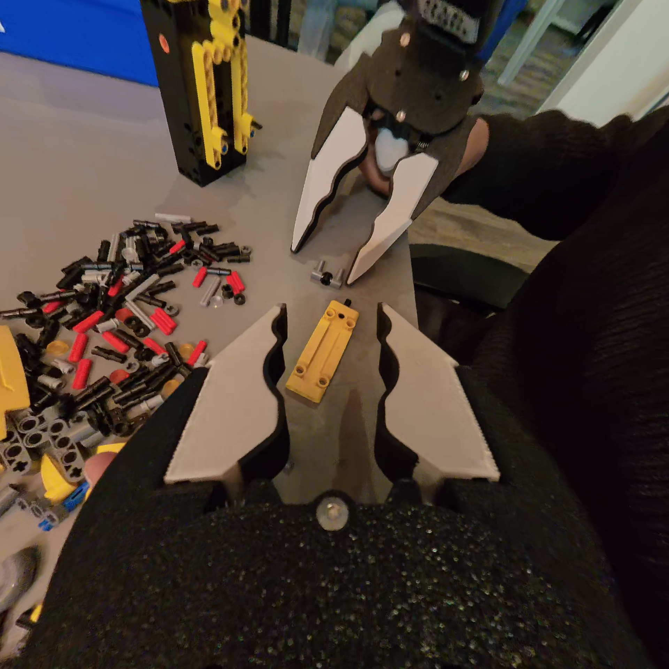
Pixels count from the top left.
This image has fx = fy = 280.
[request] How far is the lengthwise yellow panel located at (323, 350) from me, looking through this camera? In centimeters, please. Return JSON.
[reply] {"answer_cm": 18.6}
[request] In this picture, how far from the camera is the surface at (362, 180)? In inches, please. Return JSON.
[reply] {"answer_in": 11.6}
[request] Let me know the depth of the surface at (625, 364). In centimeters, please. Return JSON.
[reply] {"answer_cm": 14.9}
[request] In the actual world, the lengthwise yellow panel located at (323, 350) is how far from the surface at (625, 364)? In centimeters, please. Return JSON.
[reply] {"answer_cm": 16.7}
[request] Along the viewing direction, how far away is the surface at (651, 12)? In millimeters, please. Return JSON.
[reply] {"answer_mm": 1691}
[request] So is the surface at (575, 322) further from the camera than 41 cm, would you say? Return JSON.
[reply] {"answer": false}
